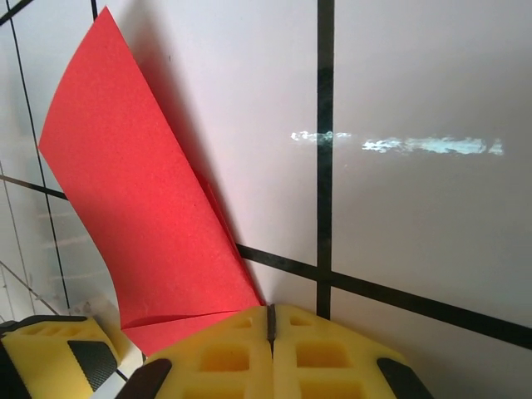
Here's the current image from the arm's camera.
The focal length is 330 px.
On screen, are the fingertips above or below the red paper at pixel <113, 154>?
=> Below
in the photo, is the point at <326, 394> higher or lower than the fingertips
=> Lower
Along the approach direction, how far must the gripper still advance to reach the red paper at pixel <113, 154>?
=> 5 cm
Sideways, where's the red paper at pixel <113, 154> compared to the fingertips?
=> Left by 6 cm
